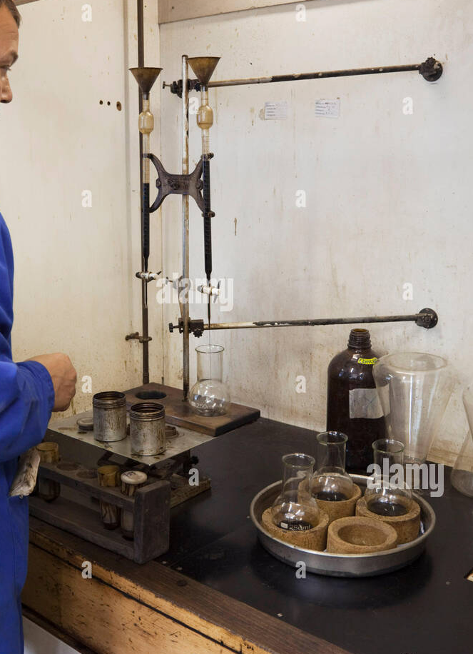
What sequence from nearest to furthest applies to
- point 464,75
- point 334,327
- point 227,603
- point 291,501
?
point 227,603, point 291,501, point 464,75, point 334,327

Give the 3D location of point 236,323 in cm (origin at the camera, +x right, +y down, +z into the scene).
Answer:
(0, -1, 163)

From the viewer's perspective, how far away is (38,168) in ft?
6.01

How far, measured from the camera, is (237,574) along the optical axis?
1.21 m

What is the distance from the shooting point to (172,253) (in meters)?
2.18

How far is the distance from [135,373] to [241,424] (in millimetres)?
749

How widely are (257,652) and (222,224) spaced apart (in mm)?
1256

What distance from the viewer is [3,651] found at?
1052 millimetres

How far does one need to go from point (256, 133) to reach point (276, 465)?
0.86 metres

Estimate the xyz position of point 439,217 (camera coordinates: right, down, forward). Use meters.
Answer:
(0.45, -0.24, 1.65)

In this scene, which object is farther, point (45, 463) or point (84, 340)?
point (84, 340)

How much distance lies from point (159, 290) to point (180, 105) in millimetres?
539

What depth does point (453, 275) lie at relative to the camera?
1653 millimetres

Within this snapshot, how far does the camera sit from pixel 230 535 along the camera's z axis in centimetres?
134

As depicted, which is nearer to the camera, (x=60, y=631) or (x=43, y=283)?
(x=60, y=631)

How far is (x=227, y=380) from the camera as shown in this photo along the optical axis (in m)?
2.11

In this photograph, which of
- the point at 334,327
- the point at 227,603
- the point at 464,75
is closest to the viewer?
the point at 227,603

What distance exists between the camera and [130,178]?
2.08m

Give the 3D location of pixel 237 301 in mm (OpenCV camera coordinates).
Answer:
(1, -70, 2056)

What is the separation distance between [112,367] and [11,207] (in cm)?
56

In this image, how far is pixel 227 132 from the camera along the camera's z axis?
199 cm

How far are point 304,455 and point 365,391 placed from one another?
289 mm

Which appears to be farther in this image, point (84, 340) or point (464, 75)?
point (84, 340)
